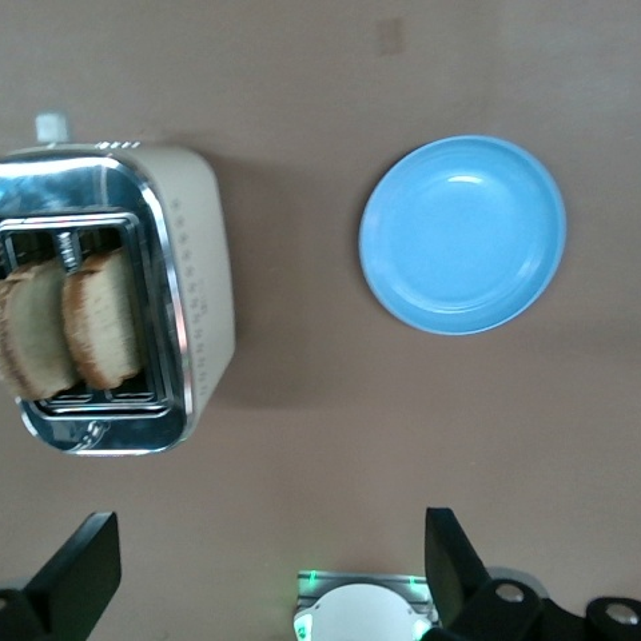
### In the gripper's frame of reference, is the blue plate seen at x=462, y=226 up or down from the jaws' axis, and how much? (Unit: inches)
The up/down offset of the blue plate seen at x=462, y=226 from the tool axis, in the gripper's own frame, is 5.2 in up.

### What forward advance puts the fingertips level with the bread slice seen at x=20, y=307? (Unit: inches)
Roughly 8.1 in.

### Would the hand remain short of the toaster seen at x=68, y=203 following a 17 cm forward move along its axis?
yes

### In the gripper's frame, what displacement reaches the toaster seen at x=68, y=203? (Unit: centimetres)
The hand-frame displacement from the fingertips to the toaster seen at x=68, y=203 is 16.0 cm left, 13.1 cm up and 21.3 cm forward.

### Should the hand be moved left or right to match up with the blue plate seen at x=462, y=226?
For the blue plate seen at x=462, y=226, it's right.

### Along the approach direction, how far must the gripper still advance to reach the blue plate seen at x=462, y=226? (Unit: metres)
Approximately 0.371 m.

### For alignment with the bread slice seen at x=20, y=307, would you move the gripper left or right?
Pretty sure it's left.

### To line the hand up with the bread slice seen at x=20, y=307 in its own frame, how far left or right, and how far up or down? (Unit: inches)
Move the gripper 7.7 in left and 2.3 in up.

